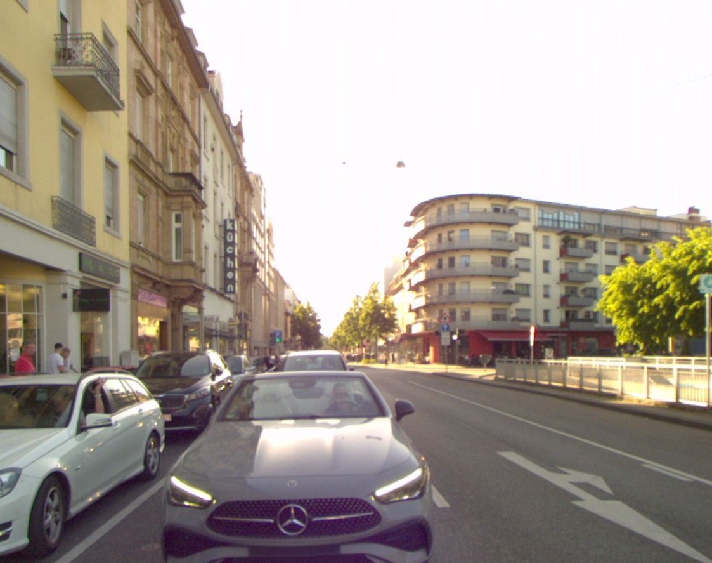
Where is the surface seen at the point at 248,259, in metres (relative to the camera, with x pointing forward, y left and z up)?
(46.89, 8.82, 1.58)

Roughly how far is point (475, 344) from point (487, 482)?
5662cm

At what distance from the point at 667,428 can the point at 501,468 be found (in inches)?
262

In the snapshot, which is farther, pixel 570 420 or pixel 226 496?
pixel 570 420

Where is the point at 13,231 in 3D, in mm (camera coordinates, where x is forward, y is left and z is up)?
(12321, 7396, 1042)

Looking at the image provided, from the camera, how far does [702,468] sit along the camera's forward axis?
813 centimetres

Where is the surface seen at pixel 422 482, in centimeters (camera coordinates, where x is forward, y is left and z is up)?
(411, -48, -148)

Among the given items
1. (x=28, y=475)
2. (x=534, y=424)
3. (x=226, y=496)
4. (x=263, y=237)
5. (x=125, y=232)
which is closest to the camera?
(x=226, y=496)

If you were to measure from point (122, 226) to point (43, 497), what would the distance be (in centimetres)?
1601

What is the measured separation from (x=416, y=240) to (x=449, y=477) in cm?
6793

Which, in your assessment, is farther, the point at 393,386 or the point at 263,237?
the point at 263,237

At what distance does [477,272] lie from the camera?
203 feet

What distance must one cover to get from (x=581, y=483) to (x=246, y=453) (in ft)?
15.6

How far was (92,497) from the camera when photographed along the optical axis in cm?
515

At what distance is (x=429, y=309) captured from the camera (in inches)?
2653

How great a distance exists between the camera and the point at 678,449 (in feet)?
31.9

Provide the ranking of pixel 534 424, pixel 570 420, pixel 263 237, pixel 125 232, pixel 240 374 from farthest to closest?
pixel 263 237 > pixel 125 232 > pixel 240 374 > pixel 570 420 > pixel 534 424

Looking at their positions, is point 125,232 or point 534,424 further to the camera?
point 125,232

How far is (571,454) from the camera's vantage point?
9.05m

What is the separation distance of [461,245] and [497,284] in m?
6.22

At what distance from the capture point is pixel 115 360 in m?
18.1

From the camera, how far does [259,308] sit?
189ft

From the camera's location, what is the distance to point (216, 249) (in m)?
35.3
